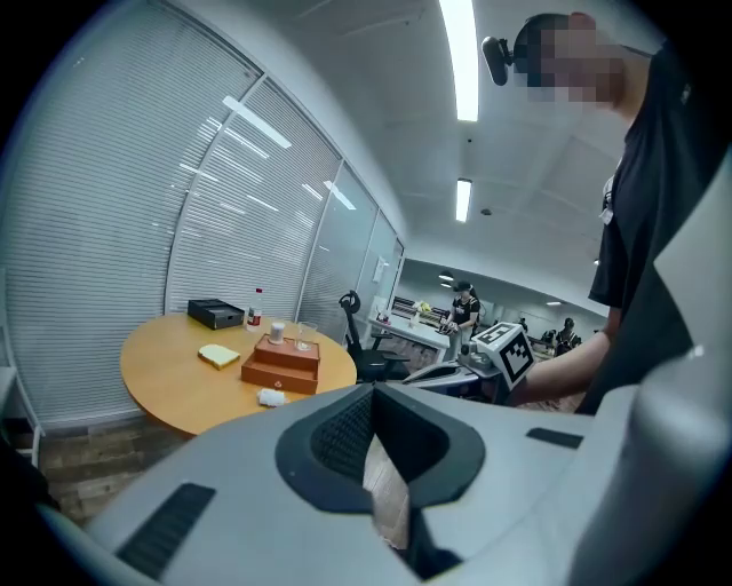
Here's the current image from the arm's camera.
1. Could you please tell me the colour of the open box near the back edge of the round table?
Black or dark grey
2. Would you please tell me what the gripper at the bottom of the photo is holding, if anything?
The gripper does not appear to be holding anything.
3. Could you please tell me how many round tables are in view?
There is one round table in view.
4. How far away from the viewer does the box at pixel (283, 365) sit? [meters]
0.57 m
